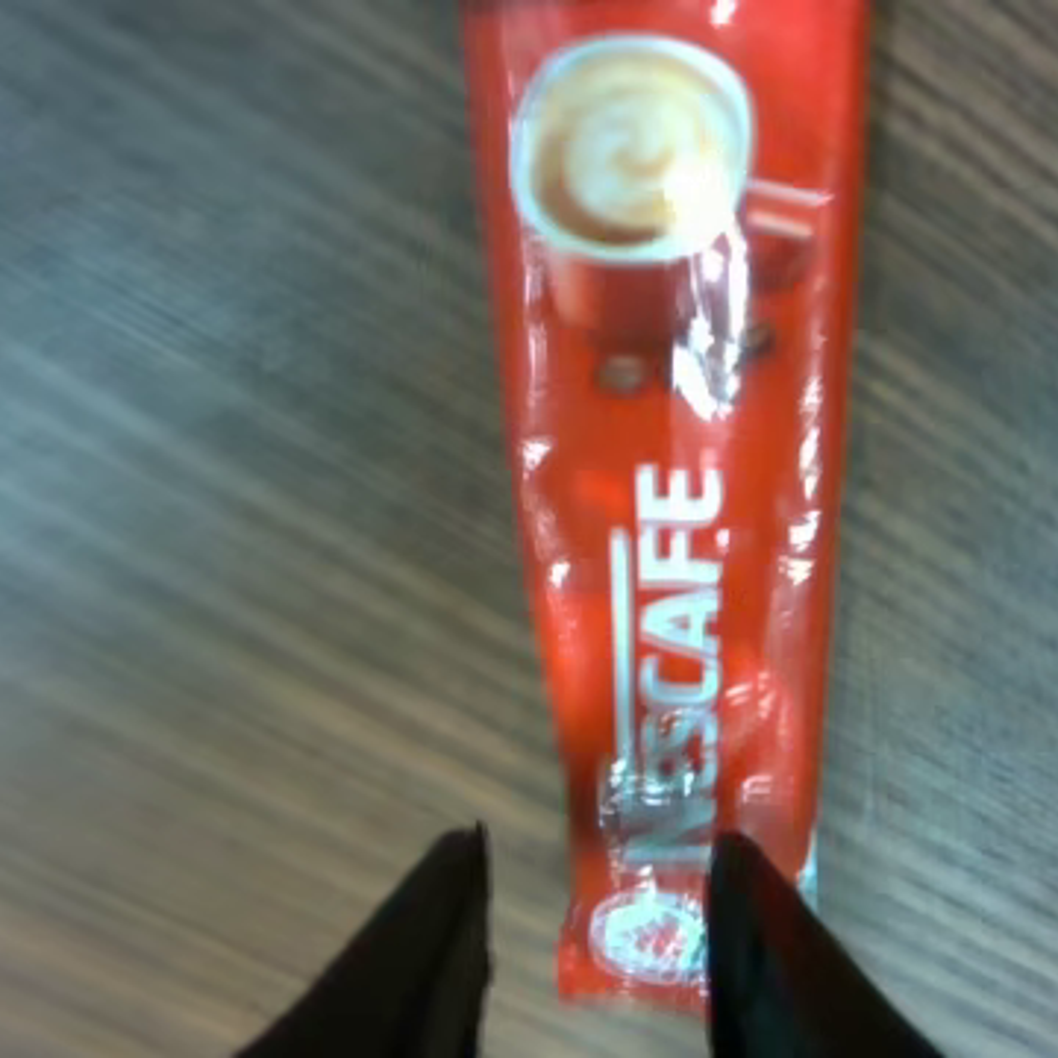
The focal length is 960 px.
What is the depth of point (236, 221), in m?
0.088
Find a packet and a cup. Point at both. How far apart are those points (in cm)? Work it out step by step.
Packet: pixel (668, 107), depth ≈ 6.6 cm
Cup: pixel (674, 236), depth ≈ 7.0 cm
Gap across the image ≈ 0.8 cm
Depth gap = 7.0 − 6.6 = 0.4 cm
Distance = √(gap across the image² + depth gap²) = √(0.8² + 0.4²) = 0.9 cm
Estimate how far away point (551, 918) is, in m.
0.133
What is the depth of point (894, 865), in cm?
12.1
